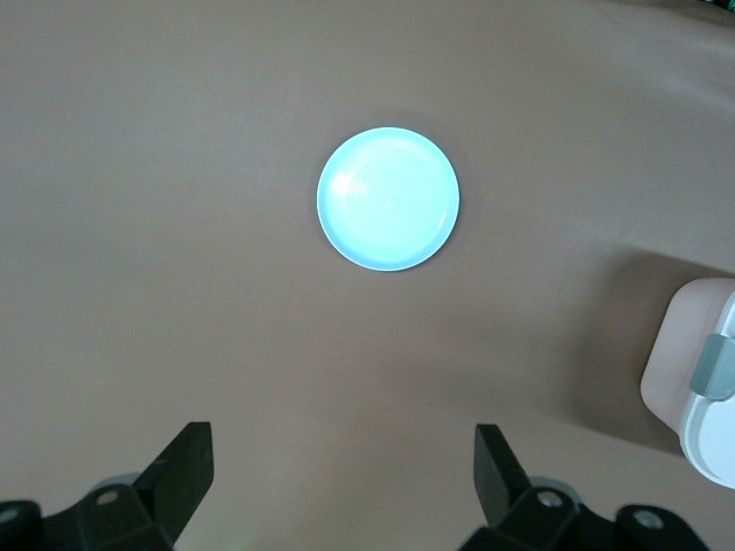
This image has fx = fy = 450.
How much distance separates the camera from pixel (498, 41)?
In camera coordinates, pixel (498, 41) has a depth of 0.570 m.
How far away does pixel (675, 31) sit from the point where this was shot?
Pixel (675, 31) appears at a camera distance of 0.558 m.
depth of pixel (416, 63)
The camera depth at pixel (416, 63) is 0.579 m.
What depth does the camera see pixel (264, 273) at?
Pixel (264, 273) sits 0.618 m from the camera.
So how far away from us is pixel (350, 164) in this picture?
The camera is separated from pixel (350, 164) by 0.587 m.
Could you estimate how far pixel (542, 411) is from the camera?
The depth of pixel (542, 411) is 0.619 m.
Is pixel (21, 198) out past 0.43 m from the camera? Return a boolean.
true
